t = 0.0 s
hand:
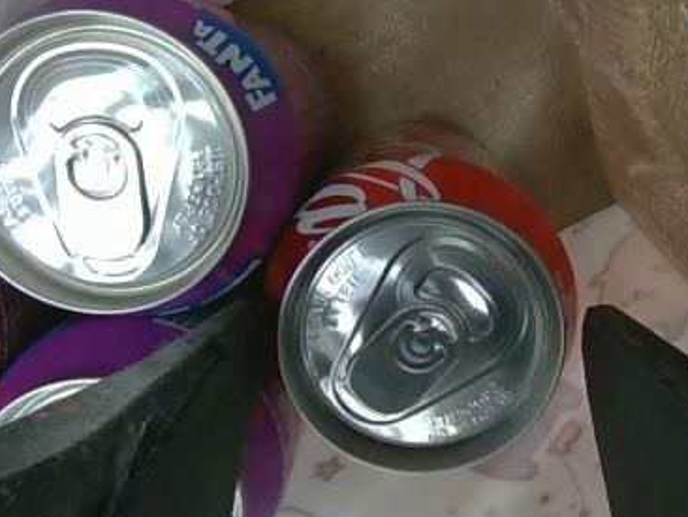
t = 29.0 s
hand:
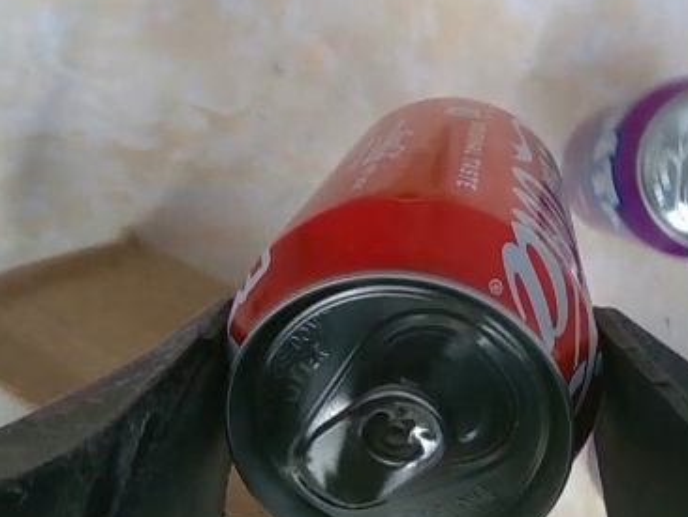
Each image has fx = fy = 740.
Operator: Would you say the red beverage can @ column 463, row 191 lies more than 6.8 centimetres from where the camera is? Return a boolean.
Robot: True
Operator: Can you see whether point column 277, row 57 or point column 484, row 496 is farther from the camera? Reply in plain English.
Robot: Between point column 484, row 496 and point column 277, row 57, the one that lies farther from the camera is point column 277, row 57.
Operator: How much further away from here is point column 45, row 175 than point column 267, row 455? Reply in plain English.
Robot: Subtracting the depth of point column 267, row 455 from that of point column 45, row 175 gives 25.4 centimetres.
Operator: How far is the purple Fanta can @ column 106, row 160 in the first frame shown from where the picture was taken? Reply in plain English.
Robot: The distance from the camera to the purple Fanta can @ column 106, row 160 in the first frame shown is 13.7 centimetres.
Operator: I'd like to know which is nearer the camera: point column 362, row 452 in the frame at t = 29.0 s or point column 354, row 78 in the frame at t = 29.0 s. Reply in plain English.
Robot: Of point column 354, row 78 in the frame at t = 29.0 s and point column 362, row 452 in the frame at t = 29.0 s, the one nearer the lens is point column 362, row 452 in the frame at t = 29.0 s.
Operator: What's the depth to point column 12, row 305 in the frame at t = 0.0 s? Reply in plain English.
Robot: Seen from the camera, point column 12, row 305 in the frame at t = 0.0 s lies at a depth of 16.5 centimetres.
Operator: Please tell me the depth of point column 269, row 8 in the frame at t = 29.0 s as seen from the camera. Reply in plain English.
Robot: Point column 269, row 8 in the frame at t = 29.0 s is at a depth of 35.4 centimetres.
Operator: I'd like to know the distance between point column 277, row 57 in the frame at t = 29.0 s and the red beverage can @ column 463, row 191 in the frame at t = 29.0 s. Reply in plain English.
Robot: Point column 277, row 57 in the frame at t = 29.0 s and the red beverage can @ column 463, row 191 in the frame at t = 29.0 s are 25.2 centimetres apart.
